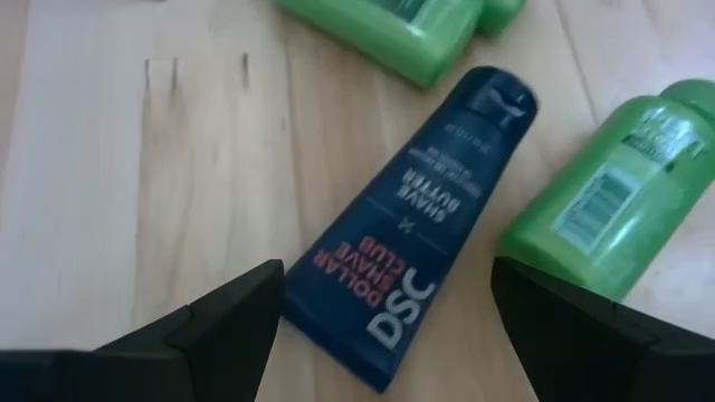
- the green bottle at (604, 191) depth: 11.3 cm
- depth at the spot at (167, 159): 13.1 cm
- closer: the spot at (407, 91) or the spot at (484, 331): The spot at (484, 331)
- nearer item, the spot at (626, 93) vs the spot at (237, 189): The spot at (237, 189)
